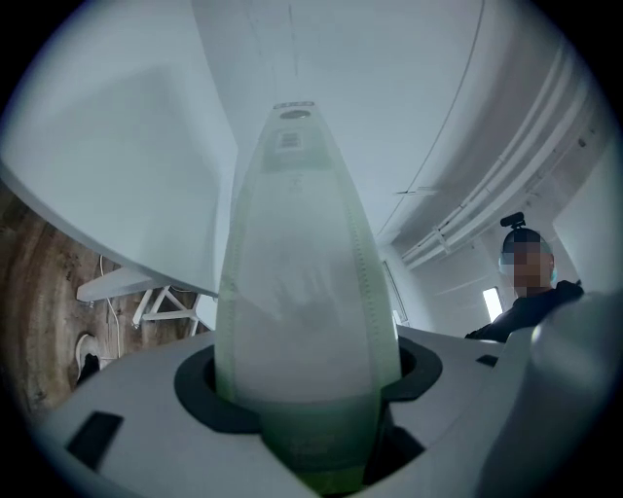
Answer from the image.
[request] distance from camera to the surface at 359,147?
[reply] The surface at 359,147 sits about 794mm away.
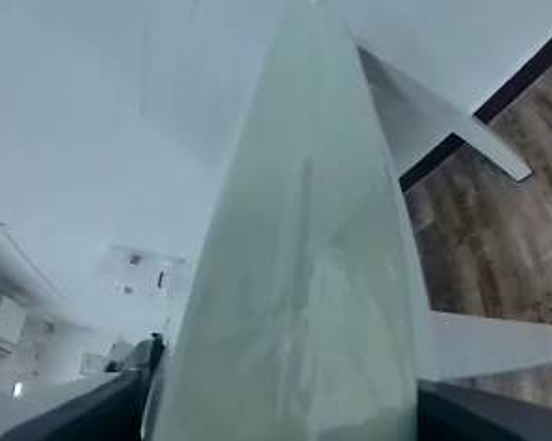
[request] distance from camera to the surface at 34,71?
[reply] The surface at 34,71 sits about 633mm away.
